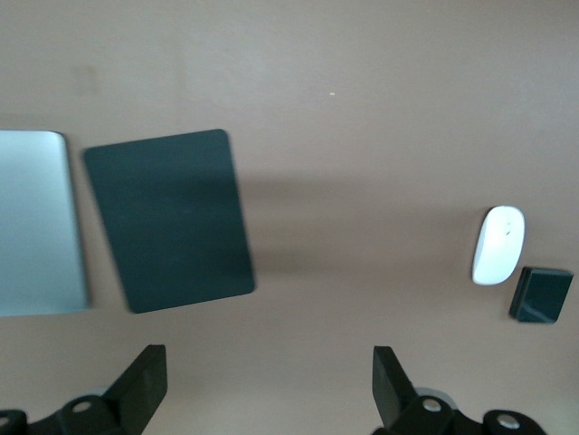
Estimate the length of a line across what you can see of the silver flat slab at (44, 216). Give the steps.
Physical size ~ 21.3 cm
Edges: (44, 131), (44, 314)
Size in pixels = 314 - 131 = 183 px
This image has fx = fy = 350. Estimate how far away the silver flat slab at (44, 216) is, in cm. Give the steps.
Distance from the camera = focal length * physical size / size in pixels = 350 * 21.3 / 183 = 40.7 cm
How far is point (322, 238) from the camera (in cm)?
44.9
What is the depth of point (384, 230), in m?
0.458
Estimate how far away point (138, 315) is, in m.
0.444
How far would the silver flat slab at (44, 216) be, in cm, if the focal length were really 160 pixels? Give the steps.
Distance from the camera = focal length * physical size / size in pixels = 160 * 21.3 / 183 = 18.6 cm
